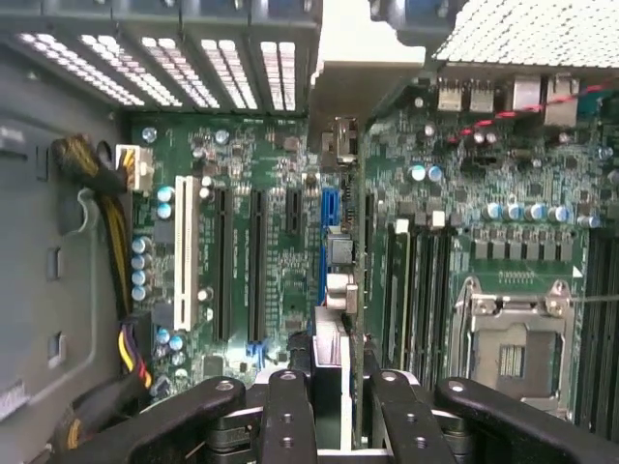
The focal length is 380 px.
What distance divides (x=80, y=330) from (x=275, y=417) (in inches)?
5.73

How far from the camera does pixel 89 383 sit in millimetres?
192

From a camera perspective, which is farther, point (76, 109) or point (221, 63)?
point (76, 109)

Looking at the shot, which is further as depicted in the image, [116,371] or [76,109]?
[116,371]

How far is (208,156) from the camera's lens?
22.0 centimetres

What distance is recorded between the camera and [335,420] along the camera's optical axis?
116 millimetres

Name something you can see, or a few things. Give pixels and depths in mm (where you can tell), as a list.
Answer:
- empty CPU socket (517, 338): 230 mm
- motherboard (280, 243): 225 mm
- gpu (344, 289)

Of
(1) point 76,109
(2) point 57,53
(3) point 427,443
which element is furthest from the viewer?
(1) point 76,109

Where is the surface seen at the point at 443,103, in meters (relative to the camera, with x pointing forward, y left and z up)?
(0.207, -0.074, 0.073)

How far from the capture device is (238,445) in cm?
9.6

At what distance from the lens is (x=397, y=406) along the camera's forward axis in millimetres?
92

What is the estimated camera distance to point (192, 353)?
0.227 meters

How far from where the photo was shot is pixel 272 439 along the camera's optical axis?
0.250 feet

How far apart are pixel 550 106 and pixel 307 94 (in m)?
0.127

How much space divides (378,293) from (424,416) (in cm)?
14.1

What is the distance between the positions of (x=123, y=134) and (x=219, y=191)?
0.065m

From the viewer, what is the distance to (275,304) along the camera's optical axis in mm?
227

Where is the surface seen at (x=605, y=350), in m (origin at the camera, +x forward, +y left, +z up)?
(0.233, -0.184, -0.070)
